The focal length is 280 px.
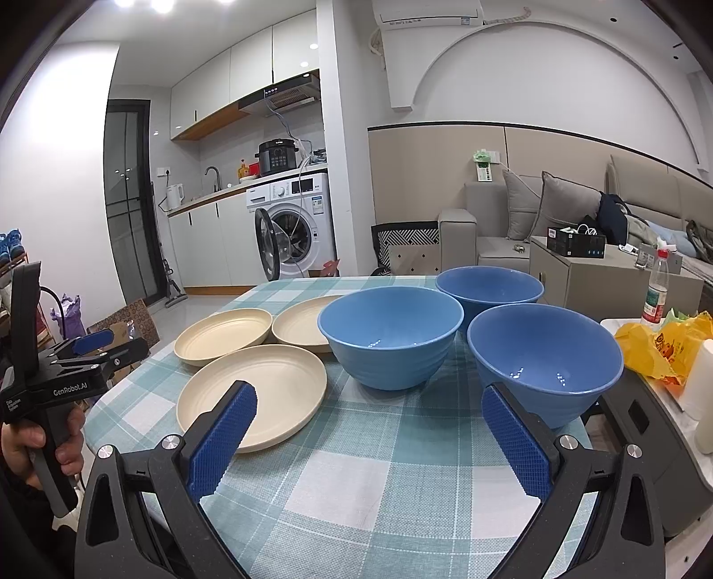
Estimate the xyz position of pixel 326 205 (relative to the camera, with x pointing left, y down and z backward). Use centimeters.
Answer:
(26.4, -62.6, -158.1)

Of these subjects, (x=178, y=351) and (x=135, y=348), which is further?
(x=178, y=351)

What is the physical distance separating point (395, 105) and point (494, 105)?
75.9 cm

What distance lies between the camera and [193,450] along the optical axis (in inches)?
2.38

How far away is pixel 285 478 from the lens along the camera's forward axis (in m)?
0.206

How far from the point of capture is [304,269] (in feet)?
5.788

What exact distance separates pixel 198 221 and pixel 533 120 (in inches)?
112.68

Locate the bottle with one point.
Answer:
(657, 290)

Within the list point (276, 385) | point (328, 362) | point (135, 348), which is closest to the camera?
point (135, 348)

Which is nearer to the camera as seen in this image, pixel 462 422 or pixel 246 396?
pixel 246 396

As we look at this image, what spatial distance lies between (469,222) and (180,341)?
1212 millimetres

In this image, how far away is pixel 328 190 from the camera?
1.563m

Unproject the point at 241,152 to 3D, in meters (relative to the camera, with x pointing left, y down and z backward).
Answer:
(1.256, -1.530, -2.156)

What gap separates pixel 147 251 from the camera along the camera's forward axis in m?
1.923

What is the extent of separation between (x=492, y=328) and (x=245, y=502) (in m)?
0.307

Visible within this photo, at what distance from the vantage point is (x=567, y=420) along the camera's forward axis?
0.177 metres

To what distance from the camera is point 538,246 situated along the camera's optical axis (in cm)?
87.7

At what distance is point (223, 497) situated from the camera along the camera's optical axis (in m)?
0.176
